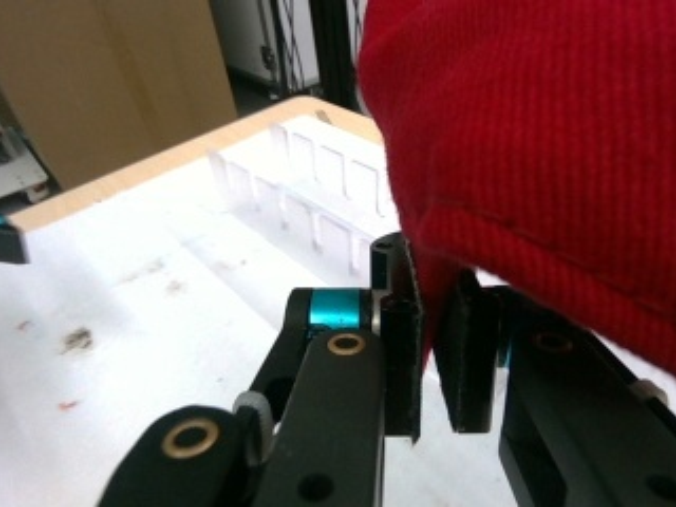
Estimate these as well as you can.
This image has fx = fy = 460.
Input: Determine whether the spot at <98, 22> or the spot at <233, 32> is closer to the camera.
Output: The spot at <98, 22>
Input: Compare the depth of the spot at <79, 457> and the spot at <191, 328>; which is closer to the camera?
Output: The spot at <79, 457>
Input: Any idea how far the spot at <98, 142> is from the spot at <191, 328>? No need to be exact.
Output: 1.7 meters
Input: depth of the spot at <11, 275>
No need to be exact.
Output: 0.4 meters
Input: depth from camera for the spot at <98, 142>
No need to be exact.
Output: 1.8 meters
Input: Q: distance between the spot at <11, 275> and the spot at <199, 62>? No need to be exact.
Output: 1.7 meters
